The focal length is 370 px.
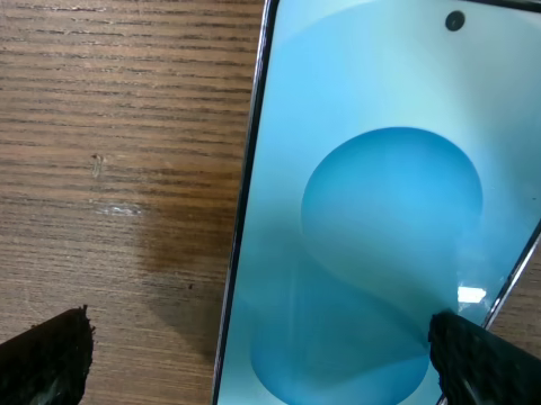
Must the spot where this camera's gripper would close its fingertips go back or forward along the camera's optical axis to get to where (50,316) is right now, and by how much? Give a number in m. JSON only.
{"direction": "forward", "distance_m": 0.027}

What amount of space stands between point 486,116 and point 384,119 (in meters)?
0.020

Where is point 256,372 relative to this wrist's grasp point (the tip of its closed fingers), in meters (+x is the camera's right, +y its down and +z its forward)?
(-0.003, 0.019, 0.017)

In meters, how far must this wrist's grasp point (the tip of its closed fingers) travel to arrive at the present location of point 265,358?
0.019

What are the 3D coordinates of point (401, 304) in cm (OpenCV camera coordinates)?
(3.4, 2.7, 9.5)

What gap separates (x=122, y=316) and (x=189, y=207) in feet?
0.160

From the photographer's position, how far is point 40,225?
107 millimetres

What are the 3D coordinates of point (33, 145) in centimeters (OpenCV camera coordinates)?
(-6.4, -1.5, 9.7)

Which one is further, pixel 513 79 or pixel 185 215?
pixel 185 215

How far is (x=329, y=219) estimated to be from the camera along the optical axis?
3.45 inches

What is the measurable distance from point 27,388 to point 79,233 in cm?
4.5

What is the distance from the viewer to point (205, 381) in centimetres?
12.7

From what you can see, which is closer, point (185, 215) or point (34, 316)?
point (185, 215)

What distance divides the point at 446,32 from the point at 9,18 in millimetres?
97

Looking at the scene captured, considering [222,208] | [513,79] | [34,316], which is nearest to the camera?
[513,79]

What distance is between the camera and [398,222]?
8.6 centimetres

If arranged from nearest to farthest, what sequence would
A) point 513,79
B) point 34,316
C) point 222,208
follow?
point 513,79, point 222,208, point 34,316

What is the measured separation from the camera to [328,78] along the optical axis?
0.249 feet

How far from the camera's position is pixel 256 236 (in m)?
0.092

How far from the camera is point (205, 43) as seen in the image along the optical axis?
0.082 meters

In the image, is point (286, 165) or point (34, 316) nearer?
point (286, 165)

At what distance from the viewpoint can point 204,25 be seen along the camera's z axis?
3.19 inches

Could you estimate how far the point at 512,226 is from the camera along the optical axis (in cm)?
8.3

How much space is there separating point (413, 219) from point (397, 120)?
0.077 ft

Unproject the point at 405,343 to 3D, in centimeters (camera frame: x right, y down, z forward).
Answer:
(3.7, 3.9, 10.1)

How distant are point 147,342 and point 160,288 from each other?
2.4 cm

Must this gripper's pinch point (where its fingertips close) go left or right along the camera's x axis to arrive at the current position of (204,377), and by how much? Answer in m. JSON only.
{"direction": "left", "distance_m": 0.022}
